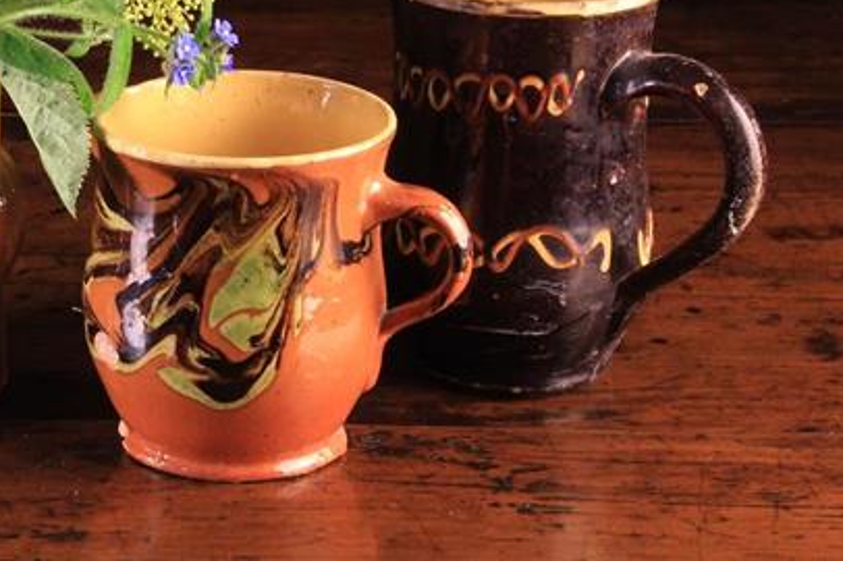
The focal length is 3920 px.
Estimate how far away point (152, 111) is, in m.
1.35
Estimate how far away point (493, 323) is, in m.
1.36
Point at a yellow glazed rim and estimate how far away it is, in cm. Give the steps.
Position in the image: (246, 92)
Edge pixels: (94, 125), (393, 113)
Apparent span = √((393 − 94)² + (125 − 113)²) = 299 px
True span ≈ 10.4 cm
Depth = focal length × true span ÷ apparent span = 3920 × 10.4 ÷ 299 = 136.3 cm
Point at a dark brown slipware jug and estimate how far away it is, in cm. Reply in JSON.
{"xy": [542, 150], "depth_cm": 135.6}
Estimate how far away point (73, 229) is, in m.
1.55
